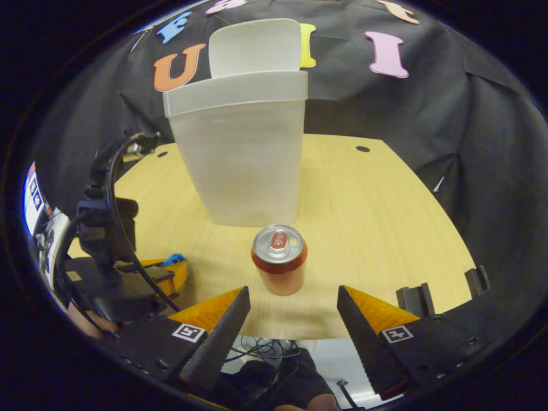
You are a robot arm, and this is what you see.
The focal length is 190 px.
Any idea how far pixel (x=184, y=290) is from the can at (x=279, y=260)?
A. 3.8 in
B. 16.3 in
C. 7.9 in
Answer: C
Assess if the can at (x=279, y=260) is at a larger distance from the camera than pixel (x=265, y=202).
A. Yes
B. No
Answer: B
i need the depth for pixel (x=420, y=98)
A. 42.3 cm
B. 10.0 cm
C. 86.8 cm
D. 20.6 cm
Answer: A
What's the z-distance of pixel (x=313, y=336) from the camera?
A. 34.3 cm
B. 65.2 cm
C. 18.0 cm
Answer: C
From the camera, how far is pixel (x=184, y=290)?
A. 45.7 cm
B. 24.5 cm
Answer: B
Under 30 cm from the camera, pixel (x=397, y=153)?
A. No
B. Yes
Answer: A
